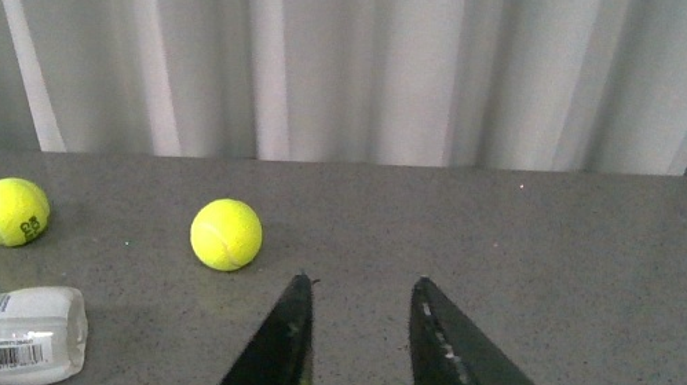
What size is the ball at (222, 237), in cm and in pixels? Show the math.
True size ~ 6.5 cm
Endpoints: (201, 260), (251, 209)
Size in the image = sqrt((251 - 201)**2 + (260 - 209)**2) = 71 px
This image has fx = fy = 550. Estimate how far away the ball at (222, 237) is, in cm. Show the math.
Distance from the camera = focal length * true size / size in the image = 550 * 6.5 / 71 = 50.4 cm
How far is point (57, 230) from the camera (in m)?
0.581
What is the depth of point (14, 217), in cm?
52.7
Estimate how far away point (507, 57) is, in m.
0.666
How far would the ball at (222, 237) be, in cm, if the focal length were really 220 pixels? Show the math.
Distance from the camera = focal length * true size / size in the image = 220 * 6.5 / 71 = 20.1 cm
